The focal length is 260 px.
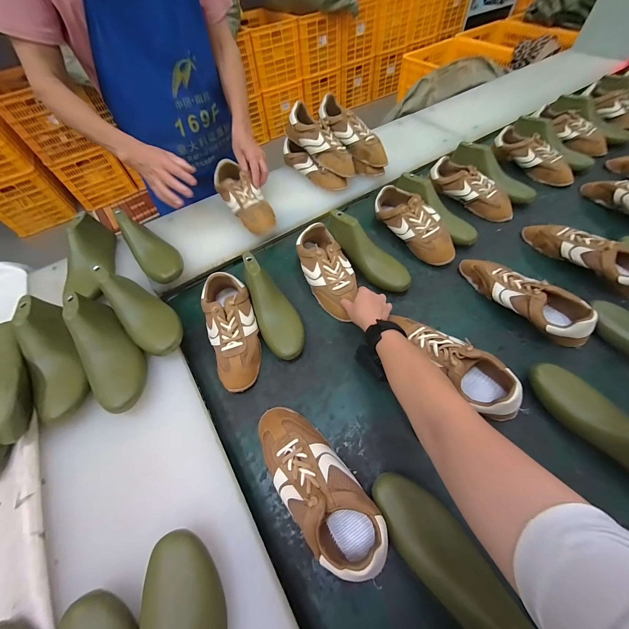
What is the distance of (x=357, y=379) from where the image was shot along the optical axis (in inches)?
19.18

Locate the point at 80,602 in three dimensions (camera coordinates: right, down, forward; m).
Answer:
(-0.263, 0.324, 0.299)

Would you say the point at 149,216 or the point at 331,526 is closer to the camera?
the point at 331,526

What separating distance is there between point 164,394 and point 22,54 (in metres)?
0.73

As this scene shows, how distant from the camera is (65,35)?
550 mm

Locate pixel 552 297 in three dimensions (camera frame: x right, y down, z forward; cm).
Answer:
(46.1, -3.2, 51.3)

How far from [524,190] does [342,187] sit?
0.49 m

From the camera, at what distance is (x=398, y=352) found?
14.02 inches

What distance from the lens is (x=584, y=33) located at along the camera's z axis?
1.20 meters

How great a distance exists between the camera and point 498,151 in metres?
0.81

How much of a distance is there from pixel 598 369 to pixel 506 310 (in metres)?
0.18

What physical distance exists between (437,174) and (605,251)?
1.342 ft

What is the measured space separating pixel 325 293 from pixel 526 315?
0.39 meters

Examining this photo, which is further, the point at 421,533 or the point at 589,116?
the point at 589,116

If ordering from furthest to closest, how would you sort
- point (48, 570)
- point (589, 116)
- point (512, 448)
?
point (589, 116)
point (48, 570)
point (512, 448)

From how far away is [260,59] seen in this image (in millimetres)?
2120

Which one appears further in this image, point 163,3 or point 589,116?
point 589,116

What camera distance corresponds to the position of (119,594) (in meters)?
0.33

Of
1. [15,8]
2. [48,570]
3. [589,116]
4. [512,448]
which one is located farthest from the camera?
[589,116]

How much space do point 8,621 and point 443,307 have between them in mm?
771

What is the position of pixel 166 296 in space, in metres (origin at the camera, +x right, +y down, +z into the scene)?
(-0.355, -0.043, 0.633)

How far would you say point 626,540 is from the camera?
0.534 feet

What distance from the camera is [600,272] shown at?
555 millimetres
